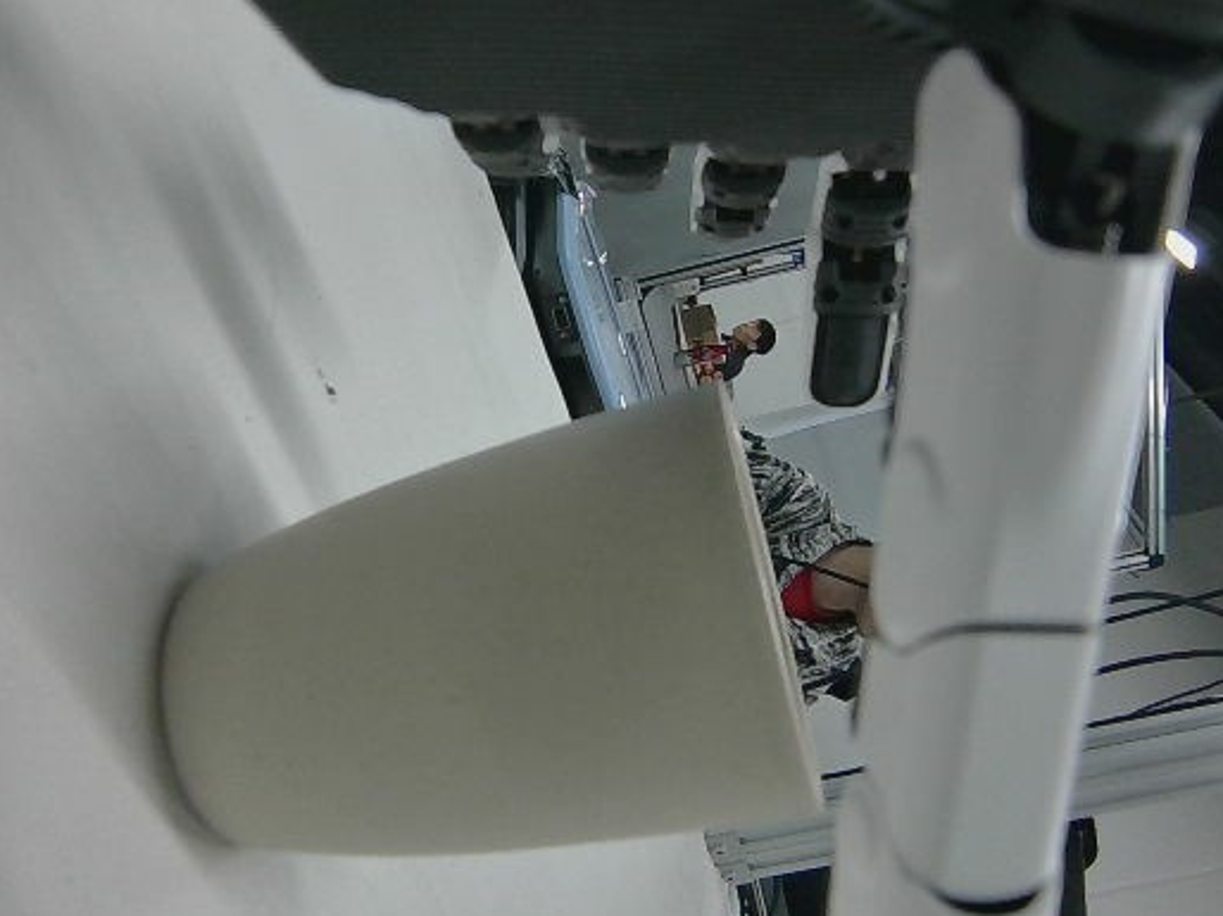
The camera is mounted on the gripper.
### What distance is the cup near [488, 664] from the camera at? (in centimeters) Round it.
Depth: 17 centimeters.

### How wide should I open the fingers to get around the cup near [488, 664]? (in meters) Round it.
0.07 meters or so.

